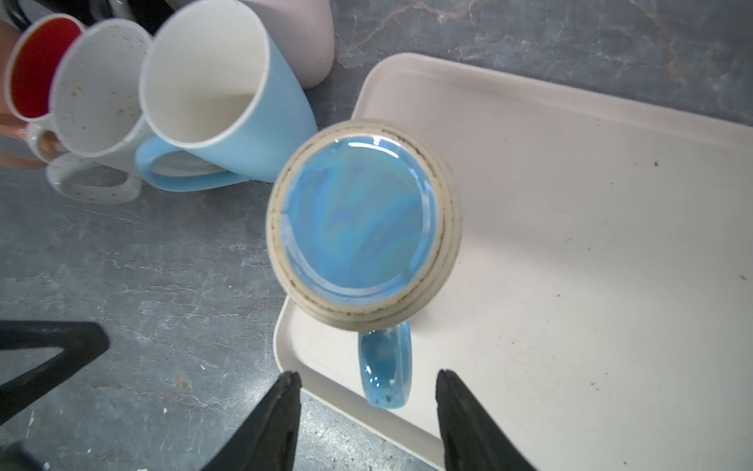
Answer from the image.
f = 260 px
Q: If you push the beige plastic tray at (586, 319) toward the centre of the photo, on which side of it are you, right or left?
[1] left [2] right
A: 2
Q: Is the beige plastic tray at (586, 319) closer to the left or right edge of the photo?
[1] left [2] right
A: 2
